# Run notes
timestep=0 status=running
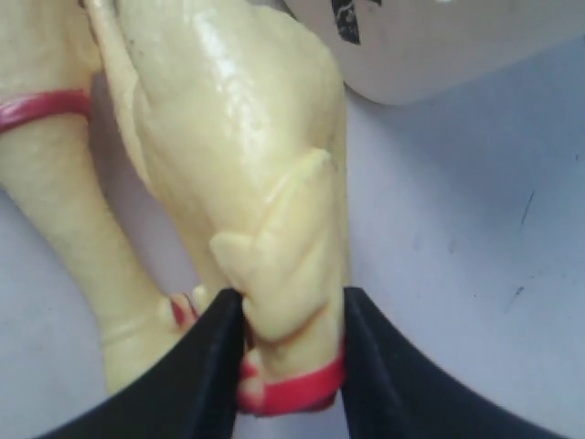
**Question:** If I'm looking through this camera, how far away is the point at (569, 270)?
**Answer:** 0.322 meters

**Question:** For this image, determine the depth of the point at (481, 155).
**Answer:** 0.309 meters

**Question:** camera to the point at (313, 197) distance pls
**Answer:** 0.113 meters

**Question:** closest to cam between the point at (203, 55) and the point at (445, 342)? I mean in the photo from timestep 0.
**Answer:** the point at (203, 55)

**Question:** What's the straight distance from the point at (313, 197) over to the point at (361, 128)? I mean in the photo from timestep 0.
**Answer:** 0.175 meters

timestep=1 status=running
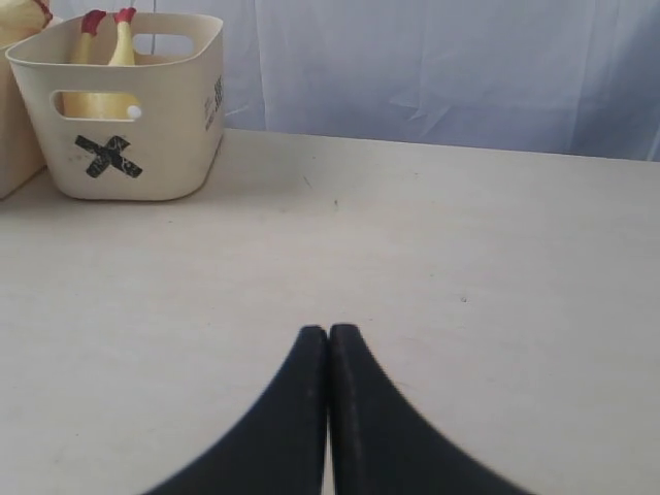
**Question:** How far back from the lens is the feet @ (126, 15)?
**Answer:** 0.592 meters

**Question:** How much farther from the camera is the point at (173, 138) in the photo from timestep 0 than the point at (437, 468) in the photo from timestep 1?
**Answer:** 0.055 meters

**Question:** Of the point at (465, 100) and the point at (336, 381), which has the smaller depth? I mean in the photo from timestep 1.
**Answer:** the point at (336, 381)

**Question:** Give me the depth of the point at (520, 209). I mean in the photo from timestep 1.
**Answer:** 0.523 meters

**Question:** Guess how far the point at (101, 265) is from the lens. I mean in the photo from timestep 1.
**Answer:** 0.438 meters

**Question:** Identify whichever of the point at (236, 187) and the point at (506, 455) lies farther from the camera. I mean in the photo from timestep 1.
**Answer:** the point at (236, 187)

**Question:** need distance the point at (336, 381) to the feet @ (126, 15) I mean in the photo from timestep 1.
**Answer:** 0.615 meters

